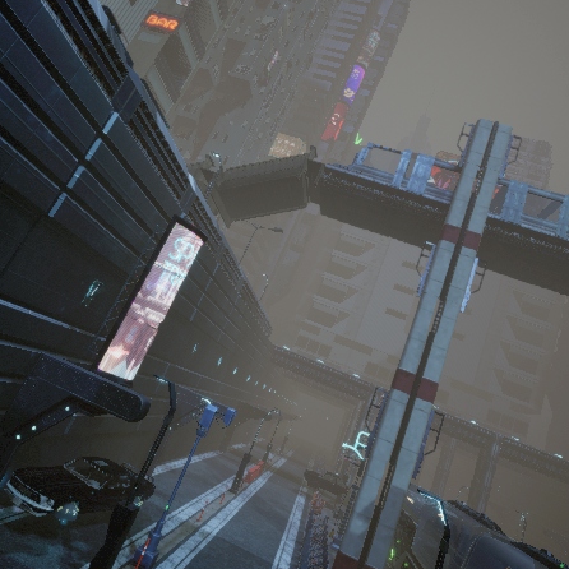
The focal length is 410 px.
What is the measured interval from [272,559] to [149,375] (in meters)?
10.0

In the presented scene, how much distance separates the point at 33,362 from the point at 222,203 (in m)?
19.2

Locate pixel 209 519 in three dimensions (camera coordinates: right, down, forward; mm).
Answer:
(-3589, 11382, 20073)

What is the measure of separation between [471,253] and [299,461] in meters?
44.3

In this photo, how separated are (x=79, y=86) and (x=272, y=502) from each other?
89.6 ft

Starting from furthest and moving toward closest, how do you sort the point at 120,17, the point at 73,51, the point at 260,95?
the point at 260,95
the point at 120,17
the point at 73,51

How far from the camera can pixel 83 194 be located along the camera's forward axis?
462 inches

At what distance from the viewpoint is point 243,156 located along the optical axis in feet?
185

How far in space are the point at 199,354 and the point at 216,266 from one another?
6.44m

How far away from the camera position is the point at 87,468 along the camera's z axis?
1522cm

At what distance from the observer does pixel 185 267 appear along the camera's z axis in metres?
19.4

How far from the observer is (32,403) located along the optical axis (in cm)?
1189

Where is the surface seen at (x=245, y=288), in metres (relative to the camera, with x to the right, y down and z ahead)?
(-2.94, 0.29, 31.36)

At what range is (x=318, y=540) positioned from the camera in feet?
71.0

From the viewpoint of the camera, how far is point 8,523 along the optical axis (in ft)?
41.4

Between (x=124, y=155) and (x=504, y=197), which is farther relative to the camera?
(x=504, y=197)

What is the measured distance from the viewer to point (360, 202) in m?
27.2

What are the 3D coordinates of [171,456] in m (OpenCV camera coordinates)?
(-7.55, 11.49, 27.85)

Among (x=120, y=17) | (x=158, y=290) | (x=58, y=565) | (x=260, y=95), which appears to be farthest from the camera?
(x=260, y=95)

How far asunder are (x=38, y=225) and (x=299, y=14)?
6352 cm

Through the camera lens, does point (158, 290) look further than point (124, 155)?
Yes

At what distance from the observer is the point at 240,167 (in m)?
28.1

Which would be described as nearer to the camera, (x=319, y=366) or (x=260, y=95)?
(x=319, y=366)
